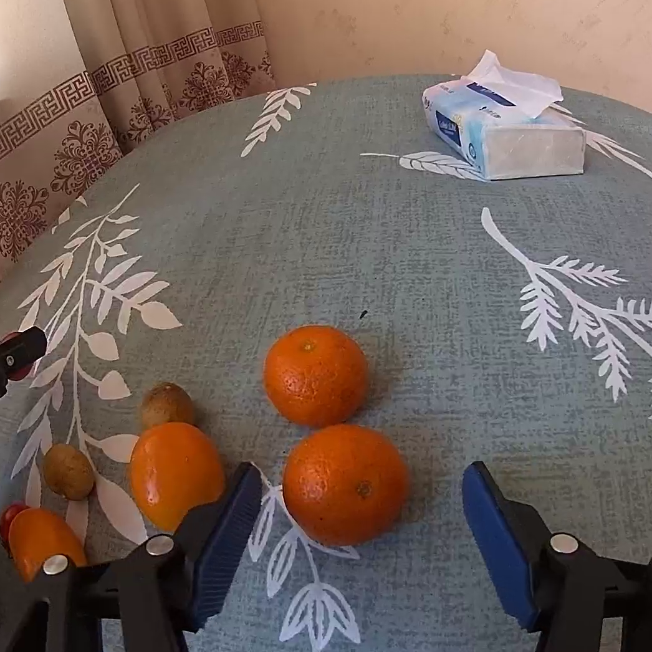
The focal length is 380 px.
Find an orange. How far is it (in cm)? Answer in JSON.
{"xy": [343, 474], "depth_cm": 10.6}
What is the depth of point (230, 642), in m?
0.10
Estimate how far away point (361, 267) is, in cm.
20.1
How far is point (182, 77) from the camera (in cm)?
53.5
